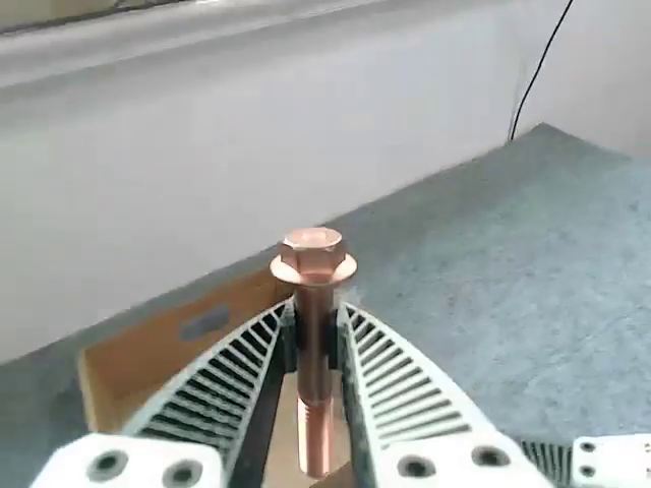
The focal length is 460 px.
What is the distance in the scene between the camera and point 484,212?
0.546m

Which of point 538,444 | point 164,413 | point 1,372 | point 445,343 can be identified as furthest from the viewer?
point 1,372

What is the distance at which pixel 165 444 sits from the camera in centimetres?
7.3

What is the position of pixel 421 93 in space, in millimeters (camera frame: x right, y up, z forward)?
(119, 184, 563)

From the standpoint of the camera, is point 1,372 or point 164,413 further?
point 1,372

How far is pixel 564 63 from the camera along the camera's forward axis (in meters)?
0.669

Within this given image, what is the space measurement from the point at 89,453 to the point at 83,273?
16.83 inches

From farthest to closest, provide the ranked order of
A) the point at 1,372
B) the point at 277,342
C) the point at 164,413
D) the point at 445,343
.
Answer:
the point at 1,372
the point at 445,343
the point at 277,342
the point at 164,413

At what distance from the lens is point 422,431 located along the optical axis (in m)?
0.080

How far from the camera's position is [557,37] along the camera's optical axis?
0.640 m

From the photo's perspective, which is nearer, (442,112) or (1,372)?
(1,372)

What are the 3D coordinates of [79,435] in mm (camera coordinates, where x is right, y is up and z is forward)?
(-199, -157, 374)

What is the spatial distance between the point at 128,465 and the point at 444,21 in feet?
1.884

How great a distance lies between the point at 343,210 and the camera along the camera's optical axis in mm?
581

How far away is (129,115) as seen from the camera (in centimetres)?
41.1

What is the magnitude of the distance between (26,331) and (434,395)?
18.78 inches

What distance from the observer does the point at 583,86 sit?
713mm

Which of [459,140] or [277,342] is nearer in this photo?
[277,342]

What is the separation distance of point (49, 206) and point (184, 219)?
0.396 feet

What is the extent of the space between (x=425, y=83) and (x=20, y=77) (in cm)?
41.9

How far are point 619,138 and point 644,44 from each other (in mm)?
161

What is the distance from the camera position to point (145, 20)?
1.214ft

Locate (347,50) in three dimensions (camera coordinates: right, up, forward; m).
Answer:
(0.024, 0.206, 0.491)
